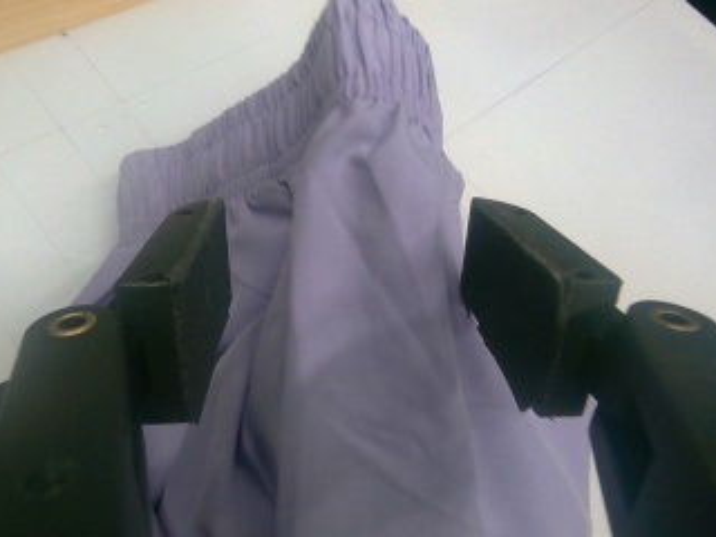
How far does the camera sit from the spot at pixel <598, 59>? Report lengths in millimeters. Estimated at 334 millimeters.
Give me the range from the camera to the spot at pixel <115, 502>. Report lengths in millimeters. Roughly 45 millimeters.
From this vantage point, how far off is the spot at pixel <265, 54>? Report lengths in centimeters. About 25.4 centimeters from the camera.
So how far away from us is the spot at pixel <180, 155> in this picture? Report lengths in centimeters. Close to 19.6 centimeters.
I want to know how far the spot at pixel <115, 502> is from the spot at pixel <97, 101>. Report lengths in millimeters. I'd say 218 millimeters.
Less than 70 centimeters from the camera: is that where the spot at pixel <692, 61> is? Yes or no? yes
